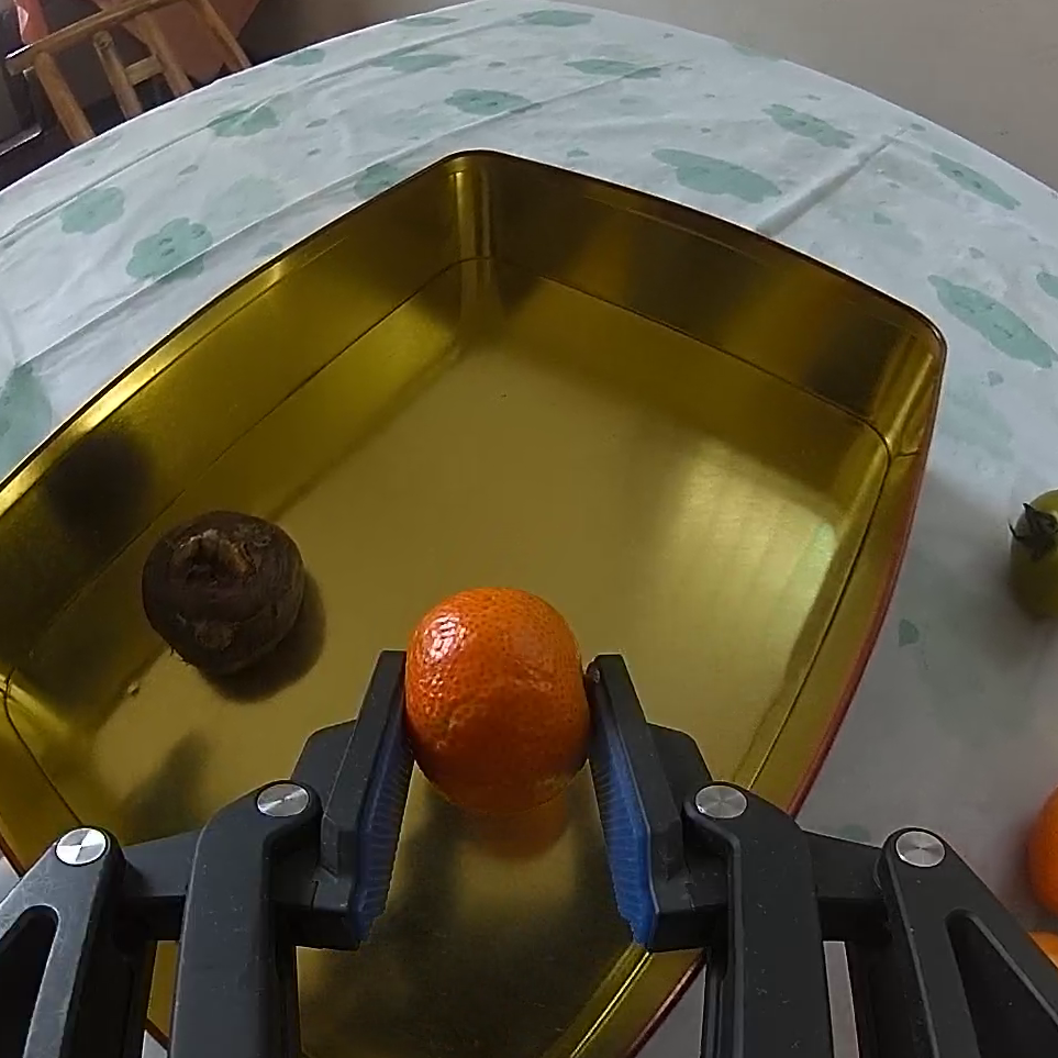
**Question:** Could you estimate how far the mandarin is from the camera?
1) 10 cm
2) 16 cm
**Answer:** 1) 10 cm

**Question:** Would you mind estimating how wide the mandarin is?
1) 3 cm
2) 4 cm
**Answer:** 1) 3 cm

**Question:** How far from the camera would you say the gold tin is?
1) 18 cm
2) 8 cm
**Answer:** 1) 18 cm

